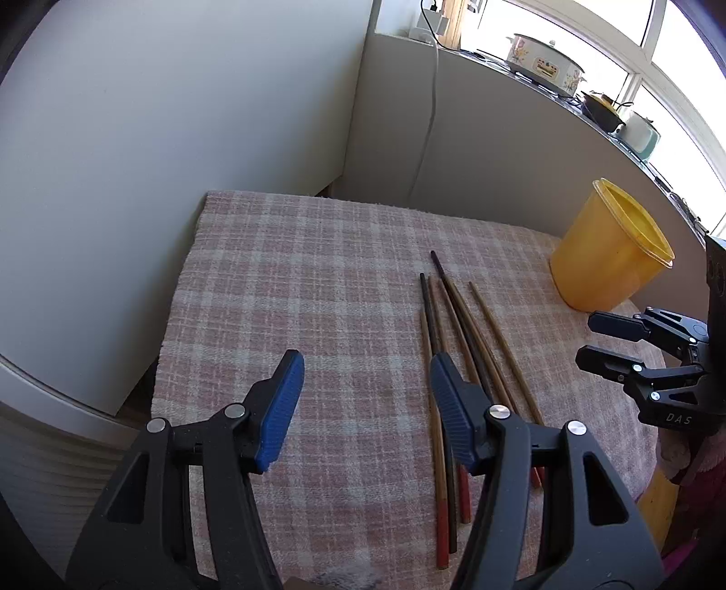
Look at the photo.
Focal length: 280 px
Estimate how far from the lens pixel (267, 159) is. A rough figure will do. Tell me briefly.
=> Maybe 0.33 meters.
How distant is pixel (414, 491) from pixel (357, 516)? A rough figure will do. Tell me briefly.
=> Estimated: 0.04 meters.
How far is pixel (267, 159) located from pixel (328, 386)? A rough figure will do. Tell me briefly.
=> 0.30 meters
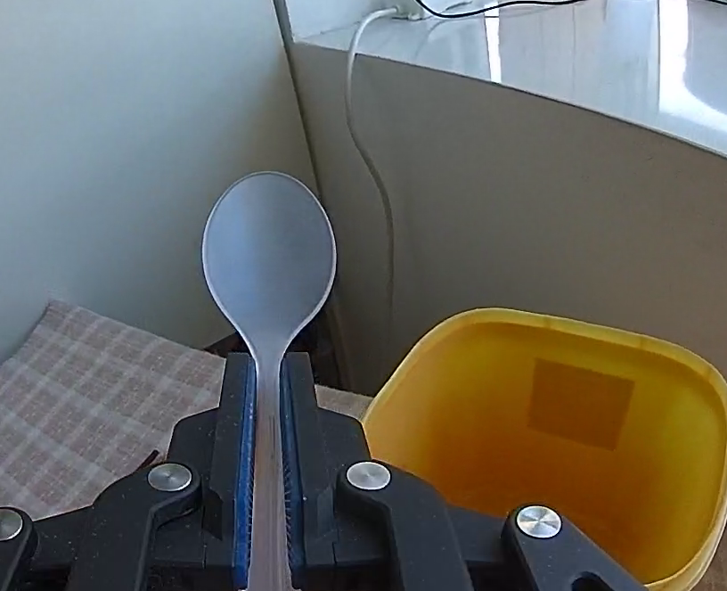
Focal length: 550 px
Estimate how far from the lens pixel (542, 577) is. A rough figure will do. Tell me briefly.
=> Maybe 0.06 meters.
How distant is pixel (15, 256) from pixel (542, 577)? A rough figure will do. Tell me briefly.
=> Estimated: 0.54 meters.
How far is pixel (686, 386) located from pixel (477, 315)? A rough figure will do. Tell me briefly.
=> 0.10 meters
